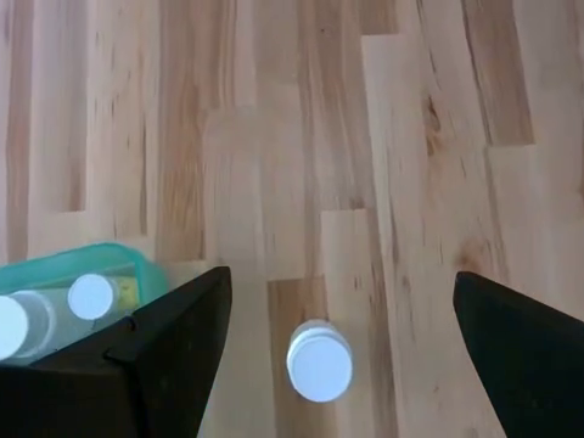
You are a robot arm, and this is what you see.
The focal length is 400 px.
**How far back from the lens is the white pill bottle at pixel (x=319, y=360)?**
22 centimeters.

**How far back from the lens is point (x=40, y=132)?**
32 centimeters.

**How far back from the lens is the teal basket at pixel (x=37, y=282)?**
24 centimeters.

